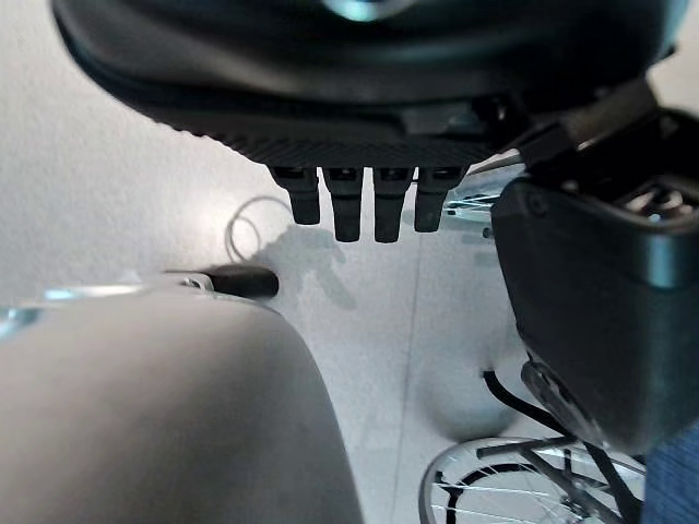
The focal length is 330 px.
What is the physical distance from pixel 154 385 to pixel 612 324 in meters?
0.13

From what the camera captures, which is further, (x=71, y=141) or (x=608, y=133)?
(x=71, y=141)

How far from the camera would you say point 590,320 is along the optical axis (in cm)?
6.6

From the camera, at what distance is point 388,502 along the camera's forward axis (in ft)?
2.25

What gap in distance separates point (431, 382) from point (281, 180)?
62.6cm

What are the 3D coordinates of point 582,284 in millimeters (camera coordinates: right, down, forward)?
(42, 2, 64)

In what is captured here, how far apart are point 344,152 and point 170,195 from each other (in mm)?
582

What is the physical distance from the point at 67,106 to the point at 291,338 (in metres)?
0.60

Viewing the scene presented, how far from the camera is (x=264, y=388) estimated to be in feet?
0.50

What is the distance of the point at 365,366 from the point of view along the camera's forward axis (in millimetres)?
642

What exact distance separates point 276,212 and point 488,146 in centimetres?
54.4

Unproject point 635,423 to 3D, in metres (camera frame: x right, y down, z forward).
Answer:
(0.054, 0.030, 0.067)

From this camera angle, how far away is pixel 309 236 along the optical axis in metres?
0.59

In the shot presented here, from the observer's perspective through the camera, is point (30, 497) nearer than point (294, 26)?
No

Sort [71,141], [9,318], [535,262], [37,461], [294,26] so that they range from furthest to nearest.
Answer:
[71,141], [9,318], [37,461], [535,262], [294,26]

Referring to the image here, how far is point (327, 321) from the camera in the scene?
0.62 meters

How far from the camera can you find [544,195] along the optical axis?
64 millimetres

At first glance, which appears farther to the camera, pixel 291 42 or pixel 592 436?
pixel 592 436

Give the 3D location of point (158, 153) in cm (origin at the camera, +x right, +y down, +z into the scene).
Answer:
(-33.4, -19.6, 53.7)

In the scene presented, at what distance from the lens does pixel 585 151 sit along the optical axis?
60 mm

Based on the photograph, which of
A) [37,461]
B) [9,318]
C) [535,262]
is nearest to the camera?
[535,262]

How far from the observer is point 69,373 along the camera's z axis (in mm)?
112
